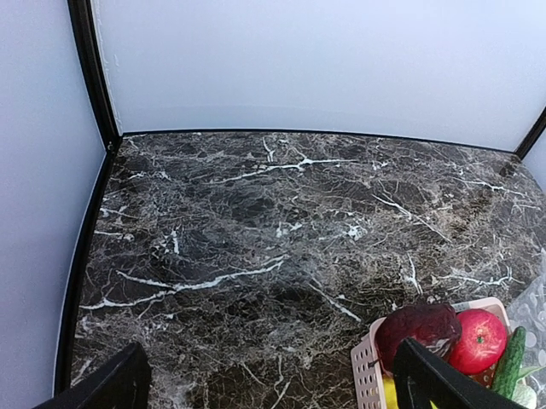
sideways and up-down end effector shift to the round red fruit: 21.5 cm right / 13.2 cm down.
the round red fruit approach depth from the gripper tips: 7.8 cm.
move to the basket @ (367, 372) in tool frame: 10.2 cm right / 17.7 cm down / 10.3 cm forward.
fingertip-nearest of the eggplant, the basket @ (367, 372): The eggplant.
